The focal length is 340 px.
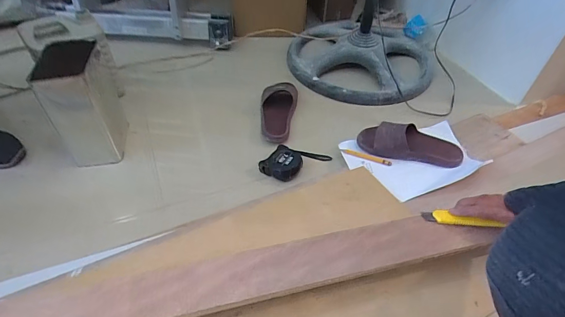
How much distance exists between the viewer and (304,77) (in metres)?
1.049

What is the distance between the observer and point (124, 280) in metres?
0.477

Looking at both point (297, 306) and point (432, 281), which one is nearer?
point (297, 306)

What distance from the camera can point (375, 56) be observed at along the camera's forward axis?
3.403 feet

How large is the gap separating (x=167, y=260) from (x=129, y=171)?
0.319 m

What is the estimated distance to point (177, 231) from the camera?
0.650 meters

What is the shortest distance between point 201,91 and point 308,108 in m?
0.463

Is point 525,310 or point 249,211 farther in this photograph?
point 249,211

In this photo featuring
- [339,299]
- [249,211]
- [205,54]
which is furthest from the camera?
[205,54]

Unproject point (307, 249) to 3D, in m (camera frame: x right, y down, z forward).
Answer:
(0.039, 0.141, 0.526)

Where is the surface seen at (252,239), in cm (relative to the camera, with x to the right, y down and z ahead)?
(-5.6, 15.3, 63.8)

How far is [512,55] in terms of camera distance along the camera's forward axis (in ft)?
3.195

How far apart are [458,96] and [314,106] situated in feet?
1.422

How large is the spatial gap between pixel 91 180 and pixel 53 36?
0.355m

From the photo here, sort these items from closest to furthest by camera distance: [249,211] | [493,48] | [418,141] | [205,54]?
[249,211] < [418,141] < [493,48] < [205,54]

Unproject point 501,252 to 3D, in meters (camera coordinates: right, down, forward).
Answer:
(0.161, 0.069, 0.250)

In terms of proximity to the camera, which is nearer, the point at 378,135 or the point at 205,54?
the point at 378,135

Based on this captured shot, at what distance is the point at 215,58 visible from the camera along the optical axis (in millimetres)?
1143

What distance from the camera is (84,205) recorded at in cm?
82.2

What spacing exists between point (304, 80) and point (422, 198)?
20.45 inches

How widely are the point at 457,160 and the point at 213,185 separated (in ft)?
1.832

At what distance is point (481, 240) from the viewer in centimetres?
56.0

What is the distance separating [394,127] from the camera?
79.9 cm
